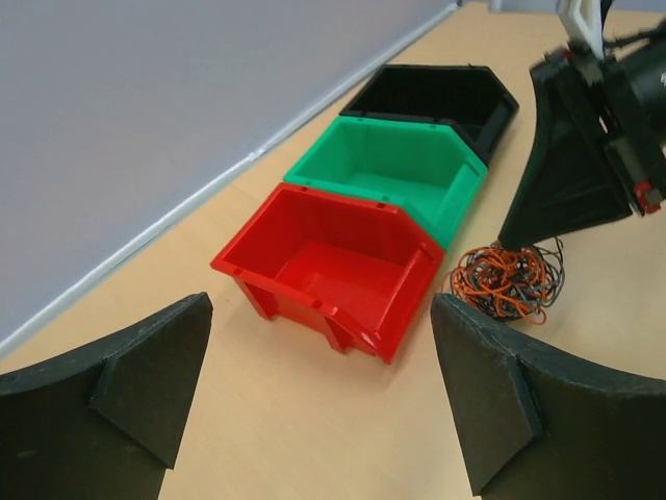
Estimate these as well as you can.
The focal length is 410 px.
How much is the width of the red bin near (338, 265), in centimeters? 13 cm
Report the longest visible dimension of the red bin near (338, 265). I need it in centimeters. 18 cm
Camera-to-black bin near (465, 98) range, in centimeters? 51 cm
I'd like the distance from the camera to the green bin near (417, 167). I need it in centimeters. 47 cm
